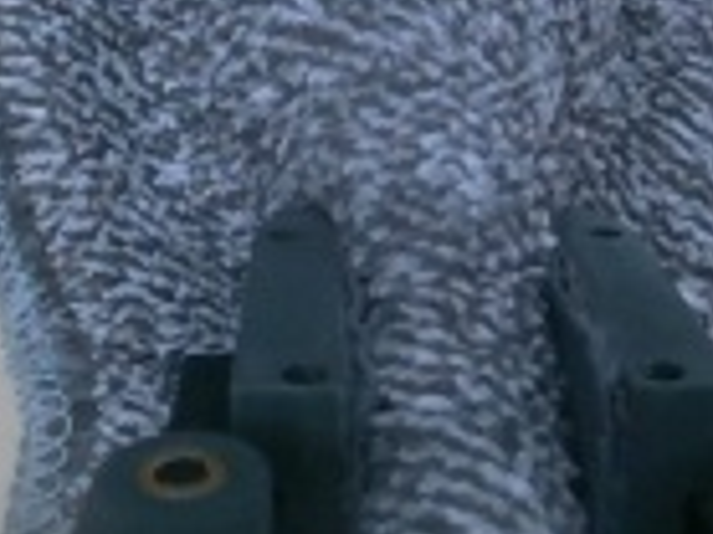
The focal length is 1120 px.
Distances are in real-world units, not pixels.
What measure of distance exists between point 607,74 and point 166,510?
0.061 metres

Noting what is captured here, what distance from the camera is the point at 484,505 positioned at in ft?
0.247

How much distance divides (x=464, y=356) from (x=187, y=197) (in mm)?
27

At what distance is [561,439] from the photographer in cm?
8.0

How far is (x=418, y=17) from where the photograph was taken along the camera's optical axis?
0.096 m

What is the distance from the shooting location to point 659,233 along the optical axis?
0.322ft

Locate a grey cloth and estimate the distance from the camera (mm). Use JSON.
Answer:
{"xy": [382, 2], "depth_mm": 97}

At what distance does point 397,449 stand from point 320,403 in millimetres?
13

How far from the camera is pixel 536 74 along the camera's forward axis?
0.096 meters

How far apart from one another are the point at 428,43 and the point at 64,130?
0.032 meters

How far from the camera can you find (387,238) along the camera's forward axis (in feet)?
0.283

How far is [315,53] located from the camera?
0.310 ft

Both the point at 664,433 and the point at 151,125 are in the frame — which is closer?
the point at 664,433

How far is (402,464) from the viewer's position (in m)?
0.077

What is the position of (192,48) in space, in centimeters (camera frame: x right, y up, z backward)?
(-1.4, 1.9, -9.6)

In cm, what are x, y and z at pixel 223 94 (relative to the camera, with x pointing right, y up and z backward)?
(-1.1, 1.5, -9.4)
